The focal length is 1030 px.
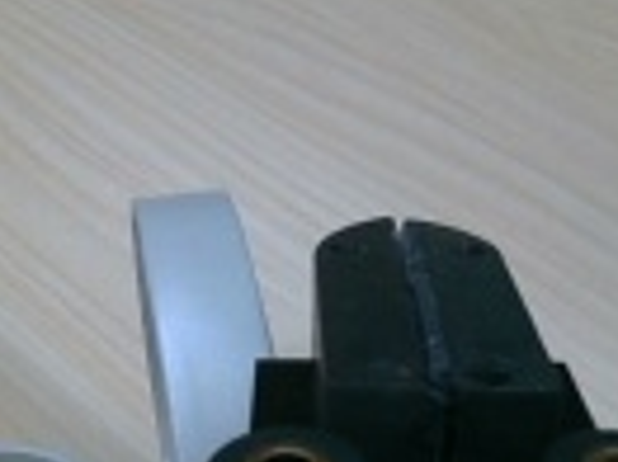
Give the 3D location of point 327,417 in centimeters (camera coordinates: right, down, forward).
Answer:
(0.2, 1.5, 8.3)

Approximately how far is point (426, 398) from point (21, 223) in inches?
11.00

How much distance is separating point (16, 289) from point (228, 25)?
0.447 ft

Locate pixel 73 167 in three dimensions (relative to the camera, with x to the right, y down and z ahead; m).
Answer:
(-0.081, -0.022, 0.355)

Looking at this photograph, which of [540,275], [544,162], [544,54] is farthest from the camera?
[544,54]

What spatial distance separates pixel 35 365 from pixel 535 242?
16.3 centimetres

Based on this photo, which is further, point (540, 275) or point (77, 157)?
point (77, 157)

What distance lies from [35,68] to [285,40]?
9.4 cm

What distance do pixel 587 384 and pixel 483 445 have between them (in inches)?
9.33

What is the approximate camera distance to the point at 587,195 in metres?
0.349

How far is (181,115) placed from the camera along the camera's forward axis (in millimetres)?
370

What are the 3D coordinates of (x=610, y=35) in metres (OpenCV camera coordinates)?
(0.116, -0.075, 0.394)

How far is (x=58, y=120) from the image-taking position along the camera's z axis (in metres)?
0.368

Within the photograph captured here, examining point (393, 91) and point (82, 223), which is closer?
point (82, 223)

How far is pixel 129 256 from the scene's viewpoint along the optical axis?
333mm

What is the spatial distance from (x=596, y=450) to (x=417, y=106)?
0.303m

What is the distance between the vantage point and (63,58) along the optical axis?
0.387 metres

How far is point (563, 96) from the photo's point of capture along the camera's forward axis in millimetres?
375

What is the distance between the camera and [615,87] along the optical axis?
0.378m

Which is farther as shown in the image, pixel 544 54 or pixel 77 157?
pixel 544 54

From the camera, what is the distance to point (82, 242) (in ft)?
1.102

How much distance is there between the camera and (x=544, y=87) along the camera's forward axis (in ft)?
1.241

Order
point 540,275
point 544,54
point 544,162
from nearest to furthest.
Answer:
point 540,275 < point 544,162 < point 544,54
